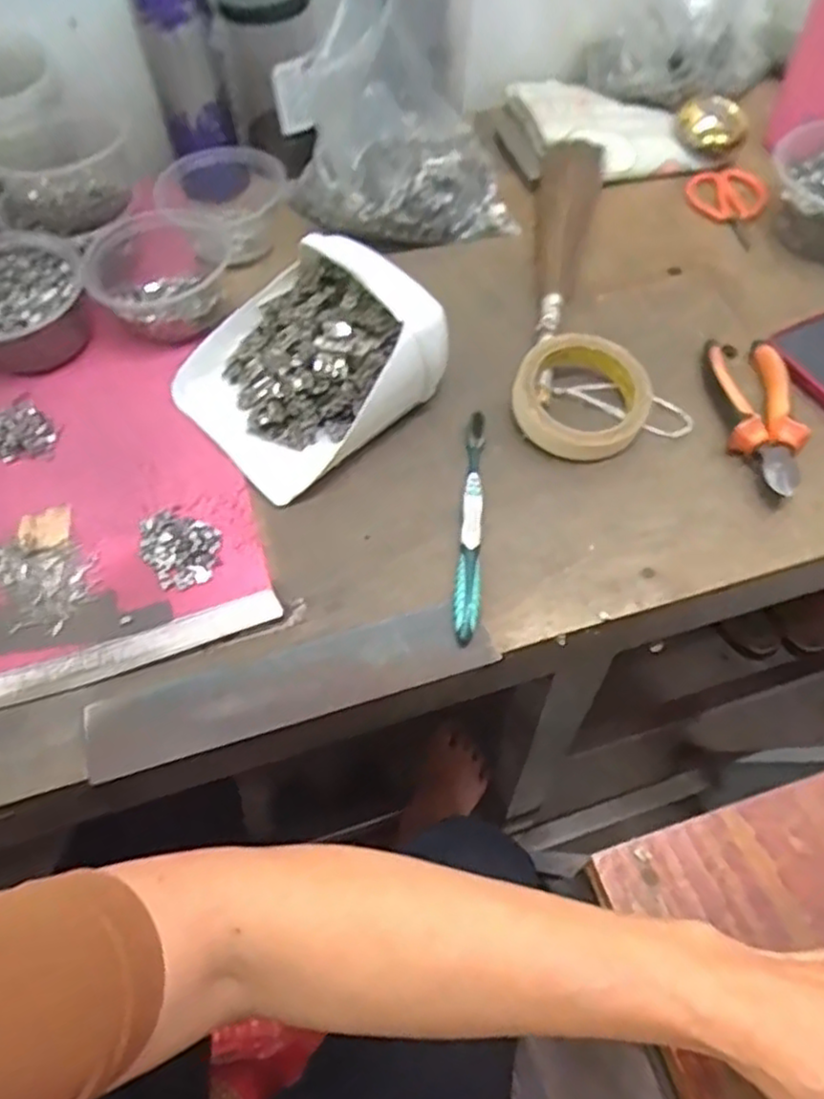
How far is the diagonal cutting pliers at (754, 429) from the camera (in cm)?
53.2
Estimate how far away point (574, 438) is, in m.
0.525
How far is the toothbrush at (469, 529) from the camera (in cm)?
49.2
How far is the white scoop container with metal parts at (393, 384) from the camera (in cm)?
53.1
